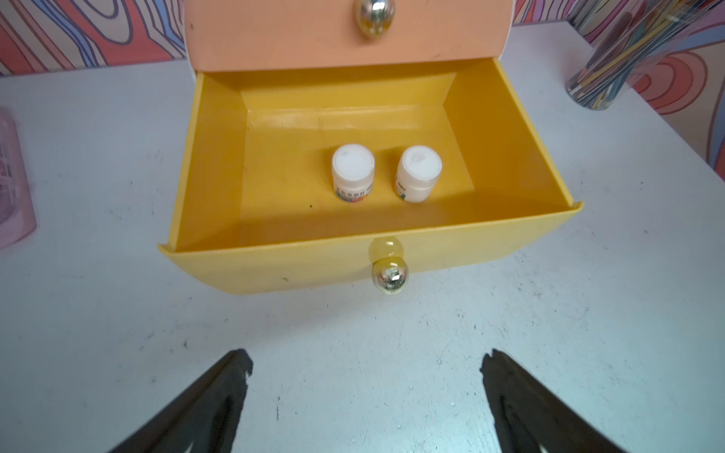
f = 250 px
<question>Determine whether the gripper is lined up with the knob to a tolerance of 4 centimetres.</question>
<answer>Yes</answer>
<question>Hey, is the yellow drawer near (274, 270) within 4.8 centimetres of your fingertips right now?</question>
<answer>No</answer>
<question>What's the distance from my viewpoint to the knob? Tell me briefly.</question>
<answer>Approximately 15.3 centimetres.</answer>
